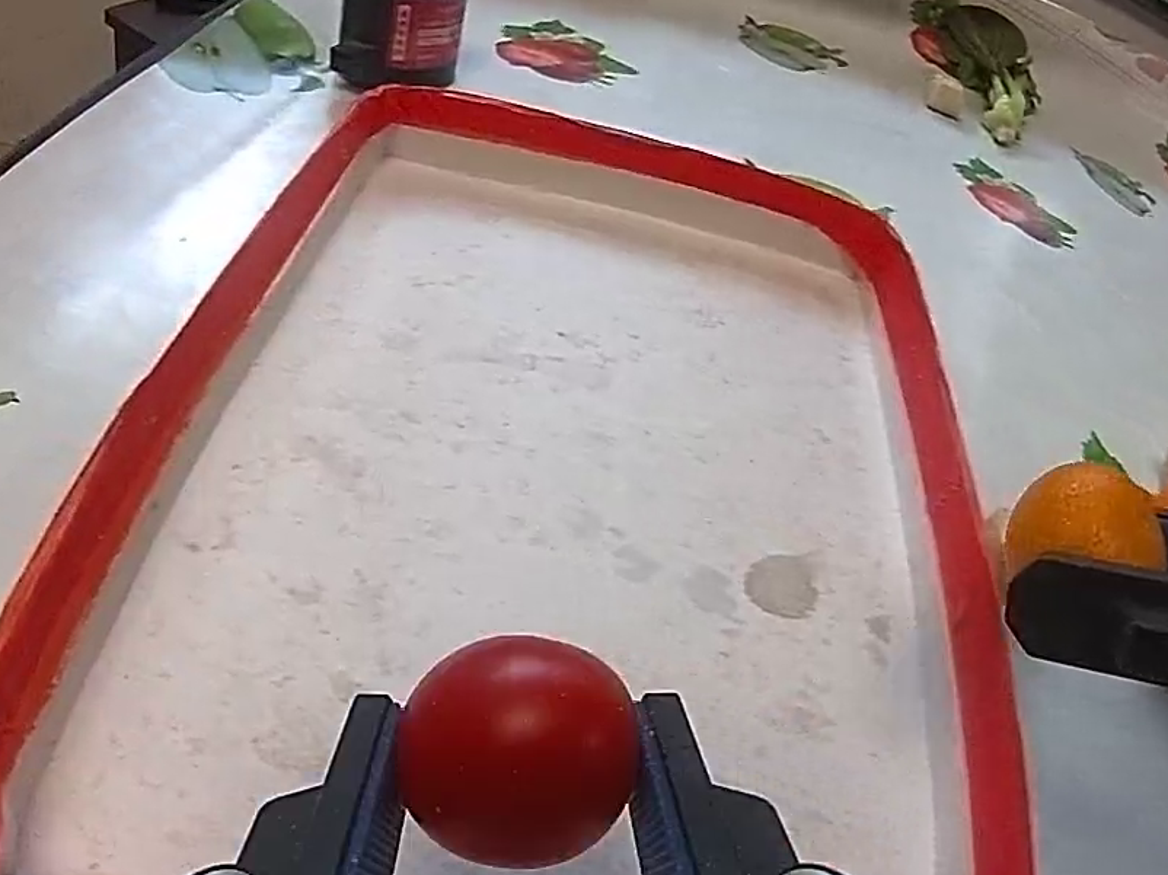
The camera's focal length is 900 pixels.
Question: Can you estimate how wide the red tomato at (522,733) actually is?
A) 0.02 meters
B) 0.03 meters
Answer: B) 0.03 meters

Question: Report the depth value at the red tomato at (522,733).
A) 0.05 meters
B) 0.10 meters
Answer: B) 0.10 meters

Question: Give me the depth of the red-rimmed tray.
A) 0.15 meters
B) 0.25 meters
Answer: A) 0.15 meters

